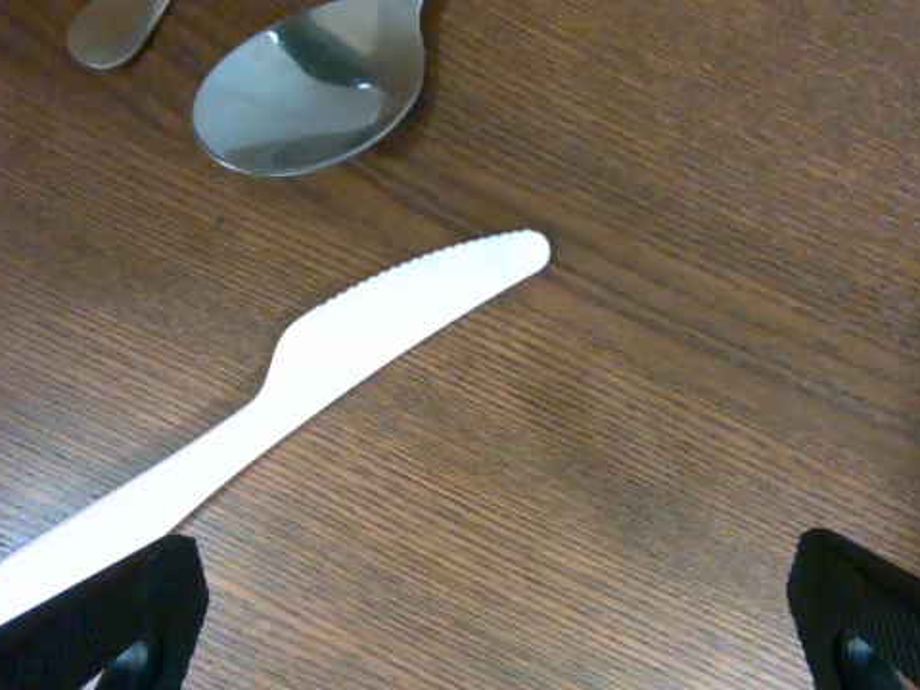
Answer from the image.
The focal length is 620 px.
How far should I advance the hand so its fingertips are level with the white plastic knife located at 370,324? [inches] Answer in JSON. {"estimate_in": 3.0}
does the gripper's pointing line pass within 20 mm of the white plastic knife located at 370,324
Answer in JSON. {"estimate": false}
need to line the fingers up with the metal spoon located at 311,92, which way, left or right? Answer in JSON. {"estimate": "left"}
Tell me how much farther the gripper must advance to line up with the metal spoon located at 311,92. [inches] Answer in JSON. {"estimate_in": 3.6}
